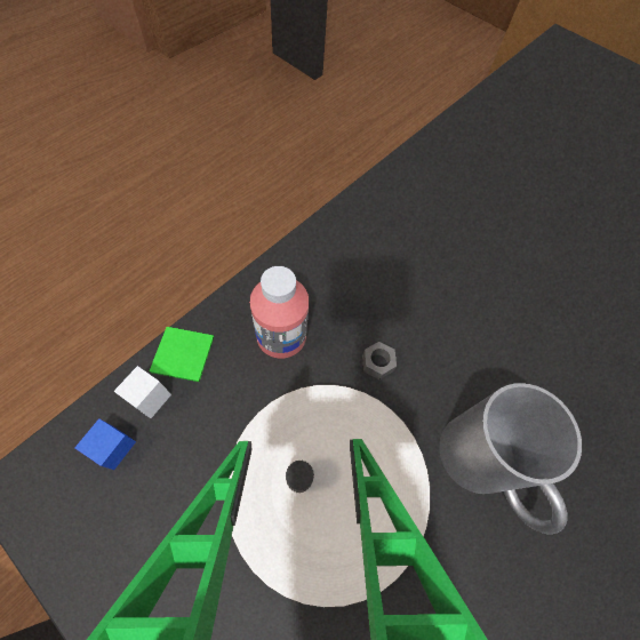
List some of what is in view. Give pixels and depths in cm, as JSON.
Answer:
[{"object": "cap", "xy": [300, 476], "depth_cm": 35.2}, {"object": "nut", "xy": [383, 352], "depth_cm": 43.5}, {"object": "plate", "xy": [321, 518], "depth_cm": 36.5}, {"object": "tile", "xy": [182, 354], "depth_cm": 42.6}, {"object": "mug", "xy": [521, 441], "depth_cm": 38.5}, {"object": "block", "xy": [143, 392], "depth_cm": 36.8}]

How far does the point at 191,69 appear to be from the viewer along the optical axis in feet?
6.29

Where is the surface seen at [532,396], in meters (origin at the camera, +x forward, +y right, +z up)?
(0.337, 0.175, -0.063)

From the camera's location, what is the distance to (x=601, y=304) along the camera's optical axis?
491 mm

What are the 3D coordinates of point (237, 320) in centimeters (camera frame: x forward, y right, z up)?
(45.2, -9.2, -0.1)

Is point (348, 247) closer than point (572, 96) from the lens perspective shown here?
Yes

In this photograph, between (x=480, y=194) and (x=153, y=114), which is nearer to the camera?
(x=480, y=194)

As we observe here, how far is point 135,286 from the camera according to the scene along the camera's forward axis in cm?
137.7

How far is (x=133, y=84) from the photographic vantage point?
72.57 inches

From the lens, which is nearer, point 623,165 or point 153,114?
point 623,165

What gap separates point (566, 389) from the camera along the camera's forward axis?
1.441 feet

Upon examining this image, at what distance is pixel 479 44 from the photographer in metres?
2.16

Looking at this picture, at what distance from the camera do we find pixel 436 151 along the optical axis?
0.59 m

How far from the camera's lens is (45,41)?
1.94 metres

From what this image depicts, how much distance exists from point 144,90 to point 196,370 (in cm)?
189.3

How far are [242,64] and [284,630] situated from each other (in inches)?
87.54

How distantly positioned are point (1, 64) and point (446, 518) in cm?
253.3

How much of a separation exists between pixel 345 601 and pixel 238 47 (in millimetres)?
2347
